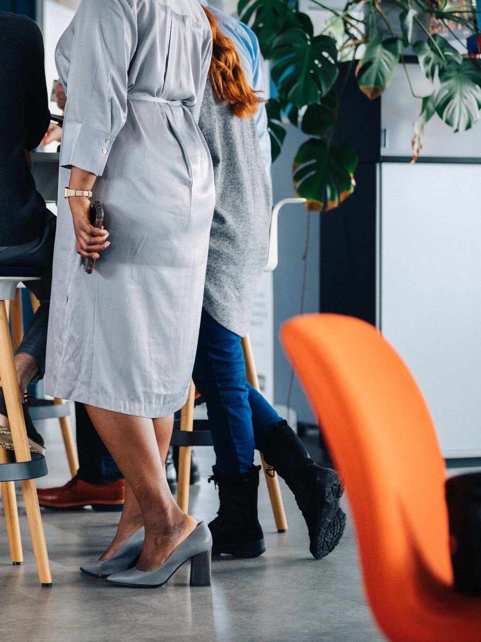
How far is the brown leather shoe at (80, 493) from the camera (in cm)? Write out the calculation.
Edge pixels: (37, 491), (124, 495)
Real span across the view ≈ 27.0 cm
Span in pixels = sqrt((124 - 37)^2 + (495 - 491)^2) = 87 px
Focal length ≈ 1950 px
Distance from the camera = focal length * real span / span in pixels = 1950 * 27.0 / 87 = 605.2 cm
